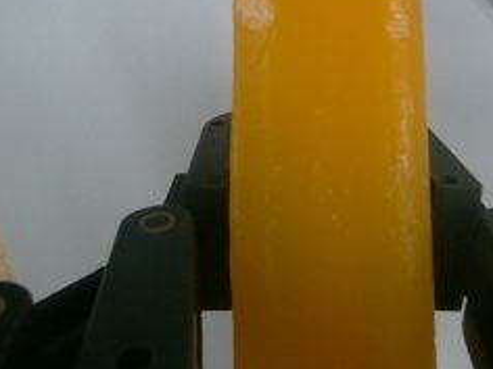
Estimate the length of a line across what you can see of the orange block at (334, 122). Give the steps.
True size ≈ 3.1 cm
Endpoints: (232, 122), (425, 122)
Size in the image = 425 − 232 = 193 px
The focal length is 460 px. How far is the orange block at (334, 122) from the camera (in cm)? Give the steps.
Depth = focal length × true size / size in the image = 460 × 3.1 / 193 = 7.4 cm
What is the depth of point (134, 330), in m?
0.052
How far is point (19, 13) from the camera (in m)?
0.211
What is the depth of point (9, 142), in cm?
19.8
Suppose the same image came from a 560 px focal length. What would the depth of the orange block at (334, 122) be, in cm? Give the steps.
Depth = focal length × true size / size in the image = 560 × 3.1 / 193 = 9.0 cm
